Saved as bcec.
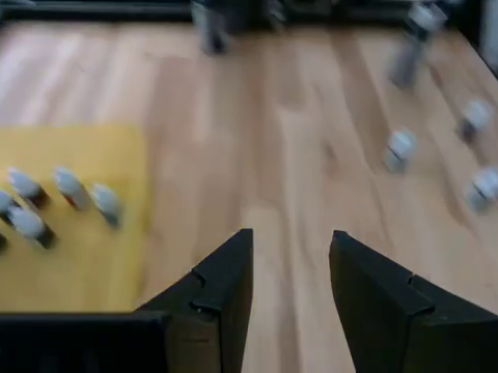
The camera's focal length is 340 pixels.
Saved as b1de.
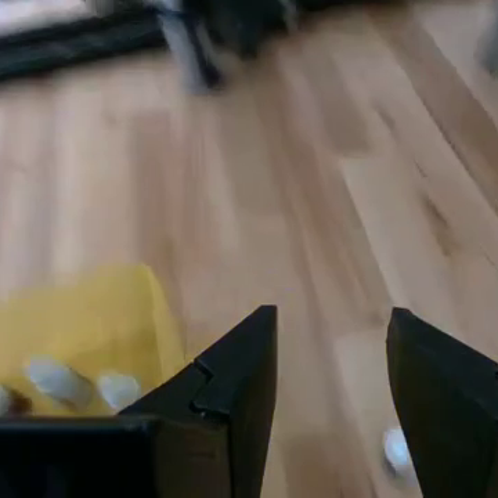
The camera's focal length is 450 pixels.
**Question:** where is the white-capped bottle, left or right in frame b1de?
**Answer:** left

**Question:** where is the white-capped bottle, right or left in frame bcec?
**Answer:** left

